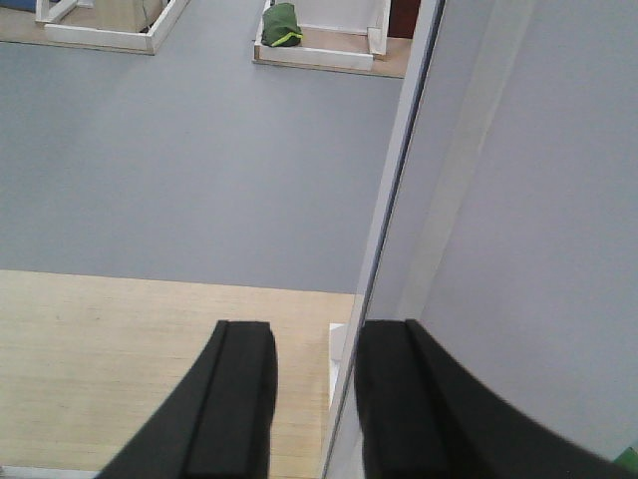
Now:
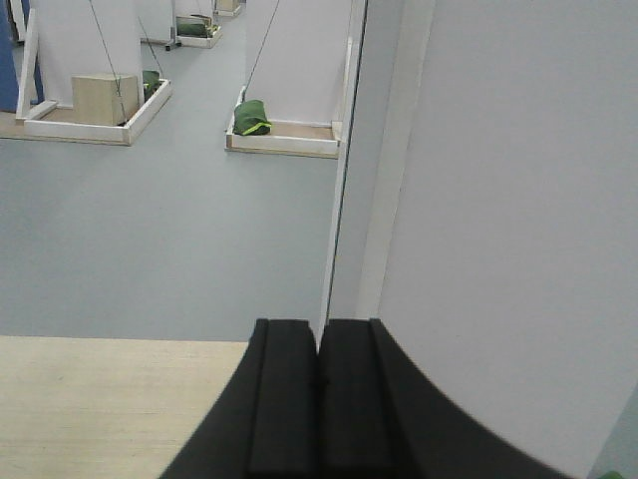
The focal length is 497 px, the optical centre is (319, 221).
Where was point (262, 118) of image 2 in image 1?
[293, 27]
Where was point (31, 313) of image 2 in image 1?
[65, 248]
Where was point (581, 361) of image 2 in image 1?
[613, 393]
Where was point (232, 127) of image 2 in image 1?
[261, 36]
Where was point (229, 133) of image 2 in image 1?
[257, 43]
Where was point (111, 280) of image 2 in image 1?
[140, 215]
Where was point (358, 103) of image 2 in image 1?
[408, 173]
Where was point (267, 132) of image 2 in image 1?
[298, 43]
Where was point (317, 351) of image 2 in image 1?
on the gripper
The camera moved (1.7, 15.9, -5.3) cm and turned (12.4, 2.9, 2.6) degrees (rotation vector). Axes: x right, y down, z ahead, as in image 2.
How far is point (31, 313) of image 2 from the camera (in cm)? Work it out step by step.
In image 1: (65, 248)
Lens distortion: small
With the camera's turn undone = (65, 248) rotated by (-12.4, -2.9, -2.6) degrees = (26, 374)
Parallax in y = 374 − 313 = 61 px
Pixels from centre = 374 − 221 = 153 px
Depth = (focal length × move down − pixels from centre × move ahead) ÷ parallax = (497 × 15.9 − 153 × (-5.3)) ÷ 61 = (7902.3 − (-810.9)) ÷ 61 = 8713.2 ÷ 61 = 142.8 cm
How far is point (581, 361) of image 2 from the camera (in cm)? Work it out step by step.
In image 1: (613, 393)
Lens distortion: small
With the camera's turn undone = (613, 393) rotated by (-12.4, -2.9, -2.6) degrees = (618, 503)
Parallax in y = 503 − 361 = 142 px
Pixels from centre = 503 − 221 = 282 px
Depth = (focal length × move down − pixels from centre × move ahead) ÷ parallax = (497 × 15.9 − 282 × (-5.3)) ÷ 142 = (7902.3 − (-1494.6)) ÷ 142 = 9396.9 ÷ 142 = 66.2 cm
